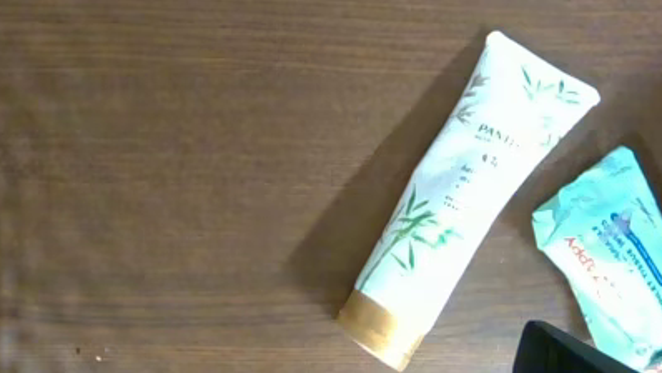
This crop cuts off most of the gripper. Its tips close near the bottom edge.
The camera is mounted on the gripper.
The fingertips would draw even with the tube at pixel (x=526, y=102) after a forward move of 241mm.
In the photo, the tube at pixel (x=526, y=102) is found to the right of the gripper.
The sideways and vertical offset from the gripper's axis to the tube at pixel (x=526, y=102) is 167mm to the right and 38mm down.
